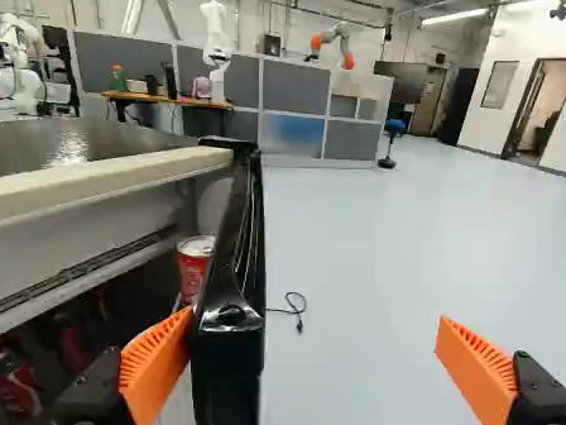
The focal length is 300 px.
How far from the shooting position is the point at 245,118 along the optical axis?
3.812 metres

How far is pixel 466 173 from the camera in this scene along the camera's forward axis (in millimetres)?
4809

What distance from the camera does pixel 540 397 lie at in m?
0.091

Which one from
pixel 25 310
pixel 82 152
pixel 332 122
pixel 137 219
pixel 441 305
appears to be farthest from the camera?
pixel 332 122

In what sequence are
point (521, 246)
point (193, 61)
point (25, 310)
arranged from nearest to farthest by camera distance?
point (25, 310) < point (521, 246) < point (193, 61)

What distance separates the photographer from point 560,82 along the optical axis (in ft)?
18.121

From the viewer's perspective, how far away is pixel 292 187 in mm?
3359

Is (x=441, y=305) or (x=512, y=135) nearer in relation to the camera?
(x=441, y=305)

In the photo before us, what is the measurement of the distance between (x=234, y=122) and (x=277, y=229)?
6.523 feet

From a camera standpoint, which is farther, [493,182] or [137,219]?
[493,182]

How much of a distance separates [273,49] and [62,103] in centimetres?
213.7

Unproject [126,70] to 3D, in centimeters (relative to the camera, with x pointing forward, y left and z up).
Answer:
(309.5, 137.7, 125.0)

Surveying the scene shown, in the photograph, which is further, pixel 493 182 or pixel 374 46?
pixel 374 46

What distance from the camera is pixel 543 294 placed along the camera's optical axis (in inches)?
63.69

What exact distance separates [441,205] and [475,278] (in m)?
1.557

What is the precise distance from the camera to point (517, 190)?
4.036 meters

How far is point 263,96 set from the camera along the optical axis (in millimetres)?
3806

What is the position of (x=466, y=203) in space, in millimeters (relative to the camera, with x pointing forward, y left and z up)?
(3297, -2127, 115)

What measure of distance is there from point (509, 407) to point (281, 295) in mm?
1432

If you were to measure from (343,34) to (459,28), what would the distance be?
5.952 meters

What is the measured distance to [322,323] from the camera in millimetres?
1292

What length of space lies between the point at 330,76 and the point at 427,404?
12.628 feet

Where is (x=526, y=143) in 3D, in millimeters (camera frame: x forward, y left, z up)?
(6176, -5292, 1521)
